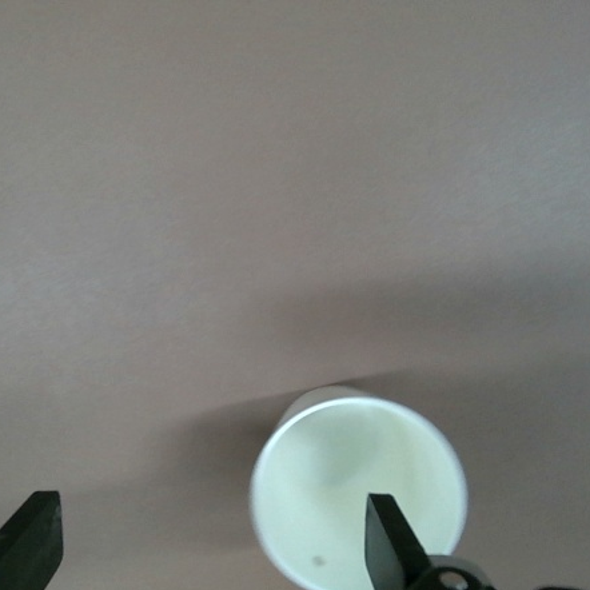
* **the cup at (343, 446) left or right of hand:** right
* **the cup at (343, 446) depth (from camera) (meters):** 0.270
